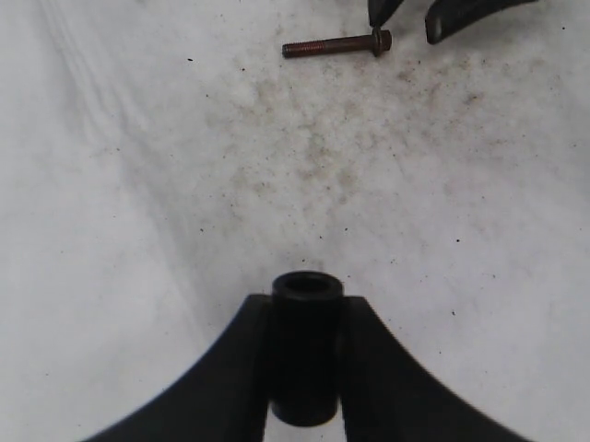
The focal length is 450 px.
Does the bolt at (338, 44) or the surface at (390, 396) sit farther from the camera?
bolt at (338, 44)
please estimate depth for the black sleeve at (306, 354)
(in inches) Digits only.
4.3
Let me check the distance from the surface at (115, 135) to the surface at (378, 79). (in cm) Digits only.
17.9
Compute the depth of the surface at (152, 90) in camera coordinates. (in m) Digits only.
0.291
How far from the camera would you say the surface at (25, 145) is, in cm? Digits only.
26.9
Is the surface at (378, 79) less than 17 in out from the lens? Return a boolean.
true
